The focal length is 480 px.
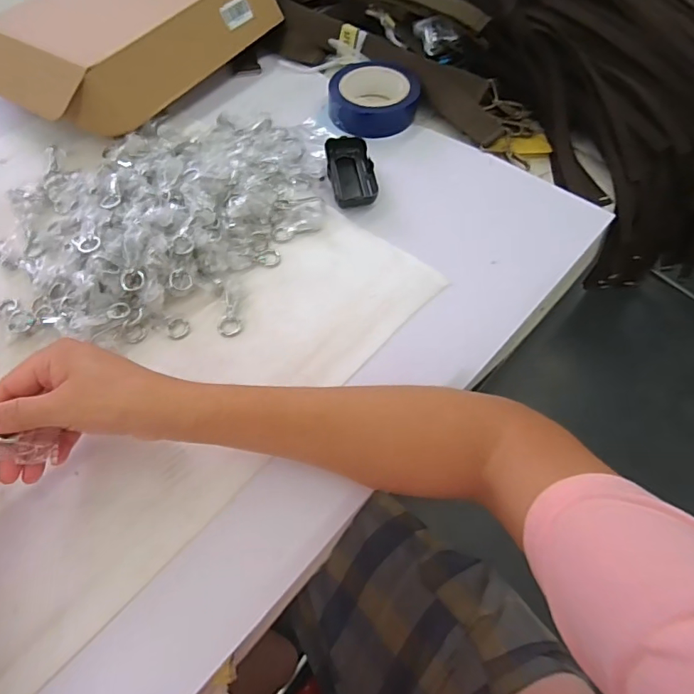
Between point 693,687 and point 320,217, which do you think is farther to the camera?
point 320,217

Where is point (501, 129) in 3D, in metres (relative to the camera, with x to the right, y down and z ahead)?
(0.190, -0.274, 0.603)

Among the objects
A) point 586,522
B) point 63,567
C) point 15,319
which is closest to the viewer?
point 586,522

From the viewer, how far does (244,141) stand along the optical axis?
561 mm

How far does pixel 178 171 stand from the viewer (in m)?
0.506

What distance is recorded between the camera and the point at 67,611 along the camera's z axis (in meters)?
0.337

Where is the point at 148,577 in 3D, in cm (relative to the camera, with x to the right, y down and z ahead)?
(-14.9, 17.0, 35.5)

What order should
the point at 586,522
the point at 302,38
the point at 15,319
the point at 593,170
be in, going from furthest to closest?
the point at 302,38 > the point at 593,170 > the point at 15,319 > the point at 586,522

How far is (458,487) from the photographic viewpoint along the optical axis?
0.356 meters

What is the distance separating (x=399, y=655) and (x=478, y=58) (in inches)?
27.96

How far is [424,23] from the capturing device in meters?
0.628

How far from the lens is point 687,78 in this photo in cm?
54.6

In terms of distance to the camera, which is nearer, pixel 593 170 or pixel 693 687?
pixel 693 687

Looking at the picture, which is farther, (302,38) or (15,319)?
(302,38)

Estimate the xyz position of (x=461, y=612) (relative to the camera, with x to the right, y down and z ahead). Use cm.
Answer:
(10.8, 25.8, 50.7)

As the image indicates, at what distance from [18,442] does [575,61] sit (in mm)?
705

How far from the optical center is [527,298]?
0.492 m

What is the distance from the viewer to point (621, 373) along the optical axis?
1.383m

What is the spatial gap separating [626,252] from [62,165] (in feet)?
2.365

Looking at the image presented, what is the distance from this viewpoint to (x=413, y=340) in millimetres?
466

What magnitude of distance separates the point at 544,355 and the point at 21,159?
134.9 cm

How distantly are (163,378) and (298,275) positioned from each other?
20.6 cm

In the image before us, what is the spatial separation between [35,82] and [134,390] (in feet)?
1.861
